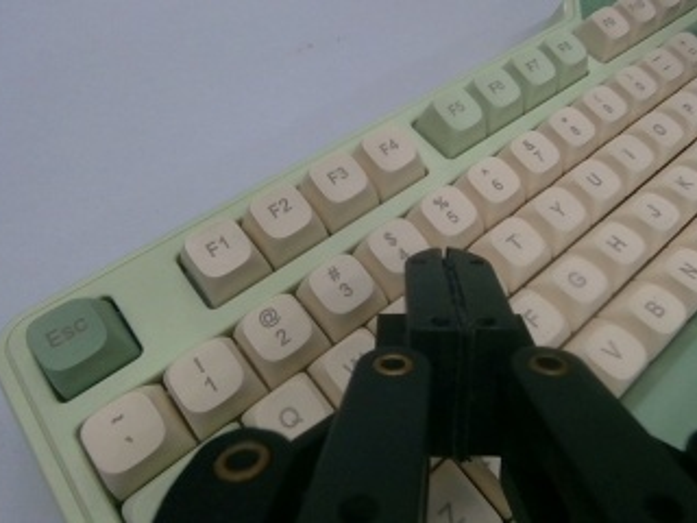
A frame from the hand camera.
> How much farther off is the spot at 31,33 than the spot at 105,197? Report lengths in meters. Round it.
The spot at 31,33 is 0.06 m farther back.
> From where the camera sits, does the spot at 454,338 lie nearer than the spot at 565,127?
Yes.
> Give me the depth of the spot at 578,216. Report lengths in meters. Round it.
Somewhere near 0.13 m.
> Depth ordering question: the spot at 284,327 in front of the spot at 499,127 relative to the camera?
Yes.
> I need the actual distance from the spot at 454,338 to the spot at 105,197, not the on-screen one. Report lengths in meters. Round it.
Estimated: 0.16 m.
